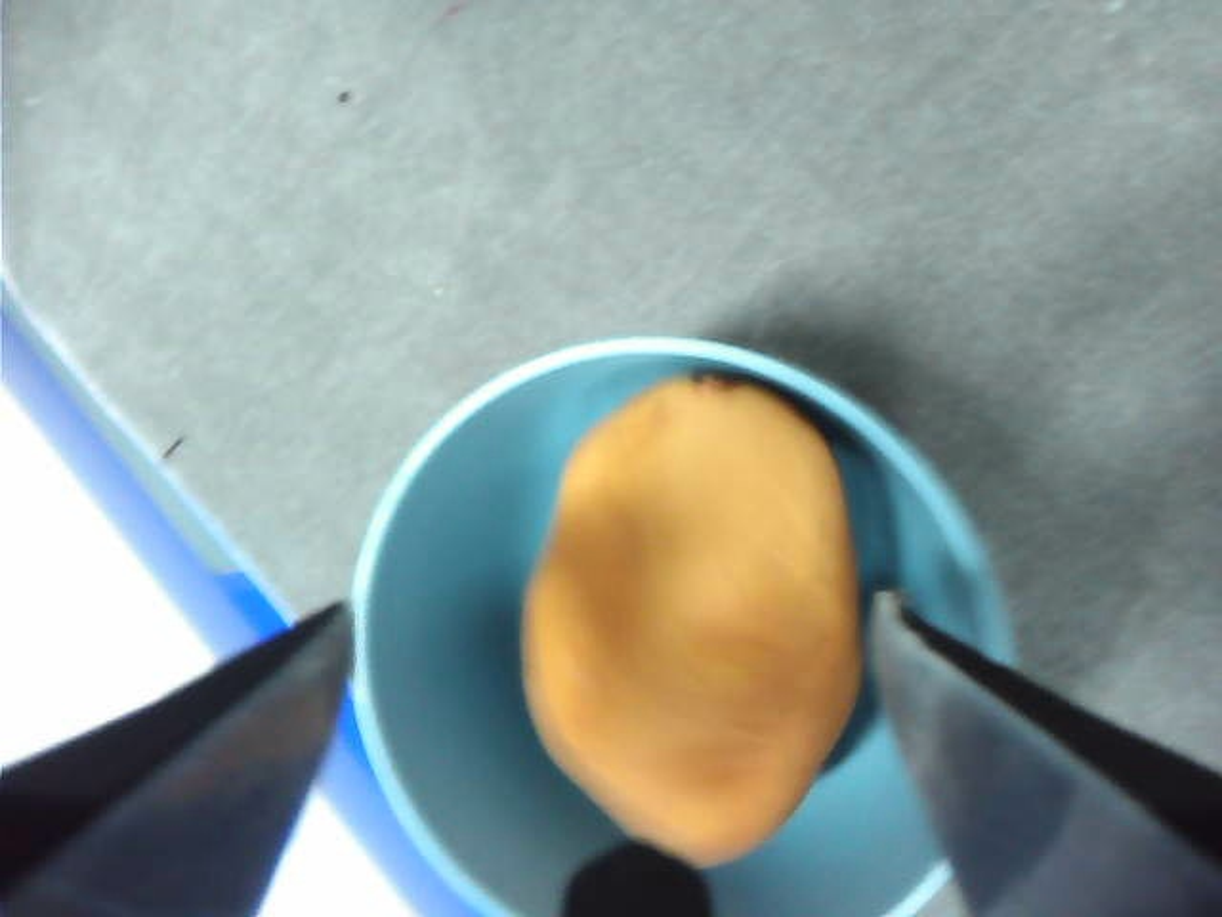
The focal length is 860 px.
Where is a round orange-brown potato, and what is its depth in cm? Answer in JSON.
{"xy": [694, 648], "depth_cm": 15.5}
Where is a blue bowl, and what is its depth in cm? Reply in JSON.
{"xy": [472, 784], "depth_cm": 18.6}
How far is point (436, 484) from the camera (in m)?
0.172
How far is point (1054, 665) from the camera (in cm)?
19.5
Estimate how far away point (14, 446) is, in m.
0.265
